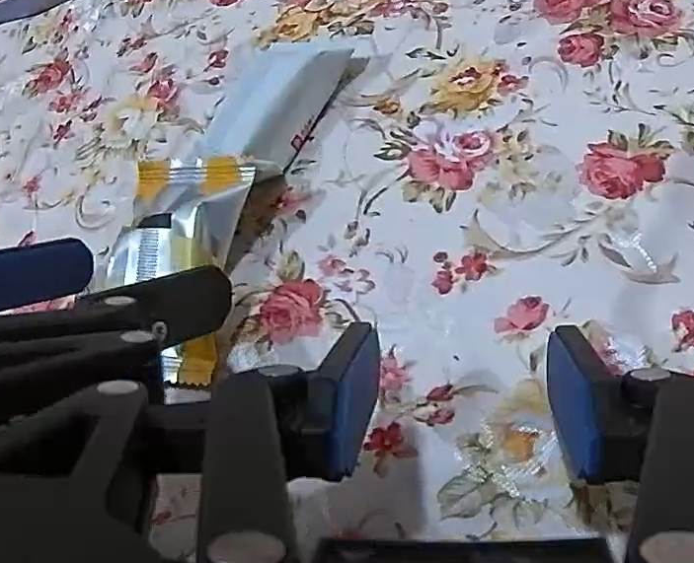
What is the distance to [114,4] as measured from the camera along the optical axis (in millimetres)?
367

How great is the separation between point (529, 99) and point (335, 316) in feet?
0.324

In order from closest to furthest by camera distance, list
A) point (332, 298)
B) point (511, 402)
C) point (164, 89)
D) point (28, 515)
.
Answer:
point (28, 515), point (511, 402), point (332, 298), point (164, 89)

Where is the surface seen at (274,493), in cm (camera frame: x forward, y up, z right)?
(7.1, -2.1, -0.8)

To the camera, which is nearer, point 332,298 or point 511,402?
point 511,402

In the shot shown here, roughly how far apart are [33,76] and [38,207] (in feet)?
0.346

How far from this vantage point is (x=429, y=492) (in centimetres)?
17.7

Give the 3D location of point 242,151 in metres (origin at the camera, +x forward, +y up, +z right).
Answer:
(0.242, 0.042, -0.035)

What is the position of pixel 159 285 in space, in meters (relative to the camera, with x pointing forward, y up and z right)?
(0.197, -0.002, -0.051)

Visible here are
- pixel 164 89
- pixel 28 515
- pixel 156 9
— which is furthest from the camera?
pixel 156 9

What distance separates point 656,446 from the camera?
2.93 inches

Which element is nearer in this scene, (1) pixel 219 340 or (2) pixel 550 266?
(2) pixel 550 266

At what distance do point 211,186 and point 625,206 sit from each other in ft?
0.423

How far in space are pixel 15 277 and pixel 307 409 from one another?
0.154 meters

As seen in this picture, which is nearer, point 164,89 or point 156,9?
point 164,89

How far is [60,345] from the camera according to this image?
0.139 meters

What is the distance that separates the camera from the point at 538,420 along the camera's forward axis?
18.0 cm

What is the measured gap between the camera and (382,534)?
17.5cm

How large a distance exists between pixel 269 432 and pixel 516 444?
0.110 metres

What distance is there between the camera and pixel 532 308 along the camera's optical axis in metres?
0.198

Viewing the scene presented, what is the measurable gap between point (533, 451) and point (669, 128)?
11.0cm

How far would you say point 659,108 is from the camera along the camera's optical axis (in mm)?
217

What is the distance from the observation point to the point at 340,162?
0.254 meters
